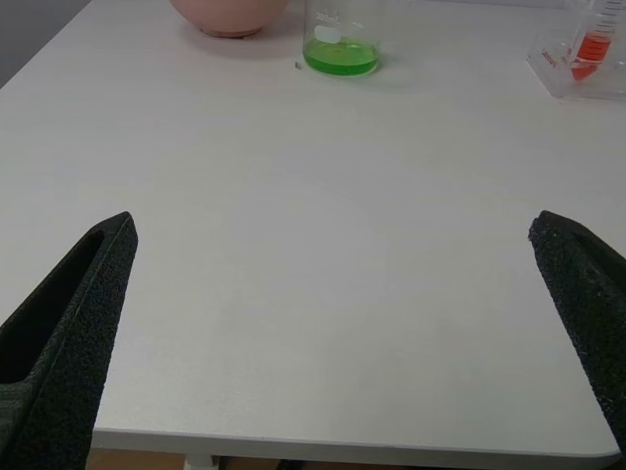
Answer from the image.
* **the tube near (x=596, y=20) depth:** 0.442 m.
* **point (x=269, y=40) depth from viewpoint:** 0.523 m.
* **point (x=388, y=155) camera range:** 0.383 m.
* **measured depth of point (x=489, y=246):** 0.316 m.
